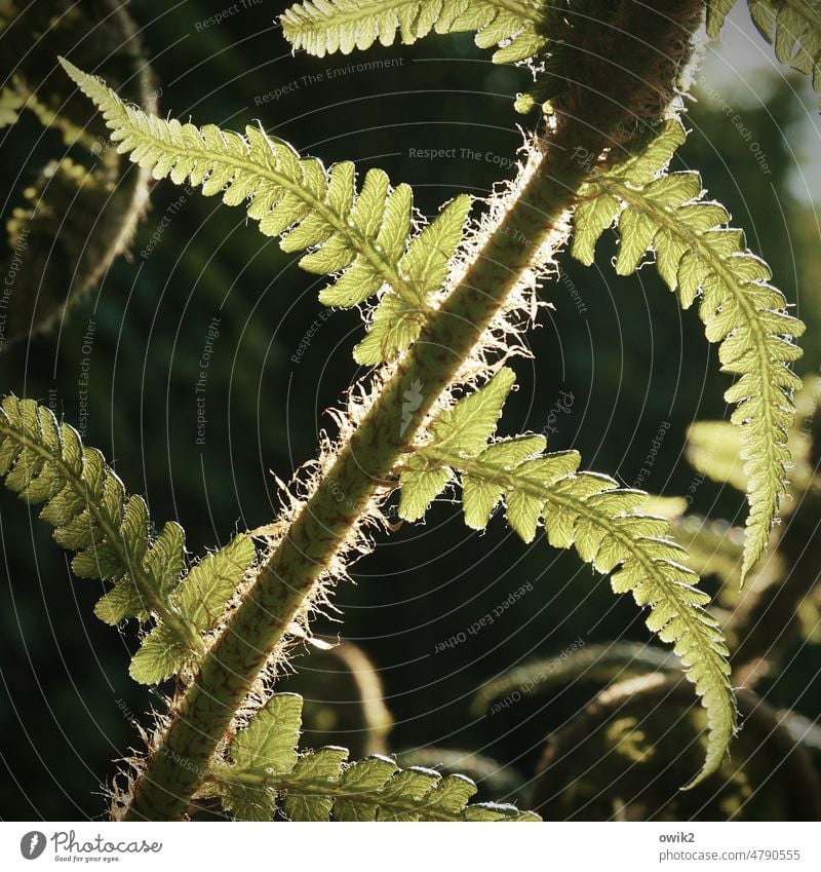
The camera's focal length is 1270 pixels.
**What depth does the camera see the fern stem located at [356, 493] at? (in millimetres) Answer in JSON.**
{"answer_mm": 137}

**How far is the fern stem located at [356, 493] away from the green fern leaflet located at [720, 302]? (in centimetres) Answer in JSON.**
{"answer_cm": 4.6}

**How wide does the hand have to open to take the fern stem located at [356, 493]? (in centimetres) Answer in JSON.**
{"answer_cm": 0.5}

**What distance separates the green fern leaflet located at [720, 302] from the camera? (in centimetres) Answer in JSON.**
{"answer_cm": 14.3}

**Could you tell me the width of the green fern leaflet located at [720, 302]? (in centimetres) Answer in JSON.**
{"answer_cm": 1.0}

